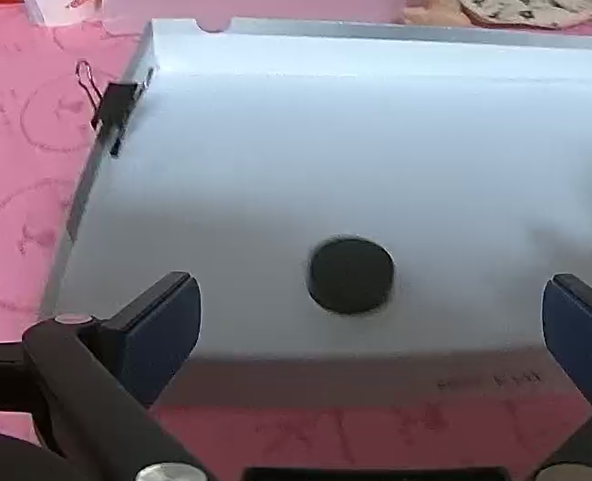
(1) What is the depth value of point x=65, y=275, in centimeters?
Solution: 23 centimeters
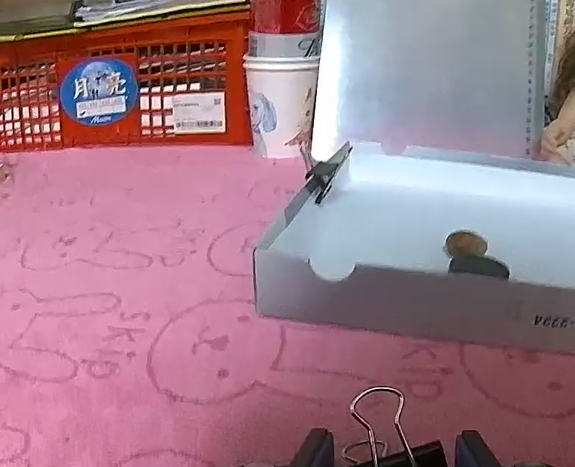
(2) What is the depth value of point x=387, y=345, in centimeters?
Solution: 24 centimeters
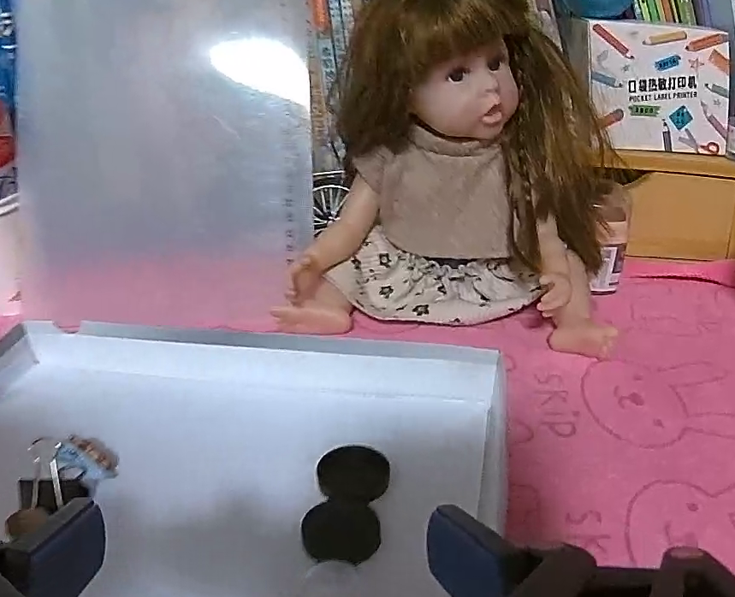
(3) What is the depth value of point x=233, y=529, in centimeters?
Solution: 26 centimeters
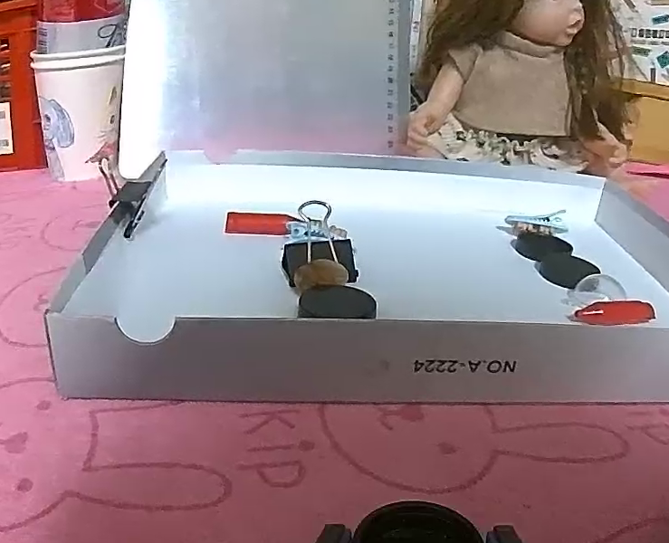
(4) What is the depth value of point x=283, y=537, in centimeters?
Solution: 18 centimeters
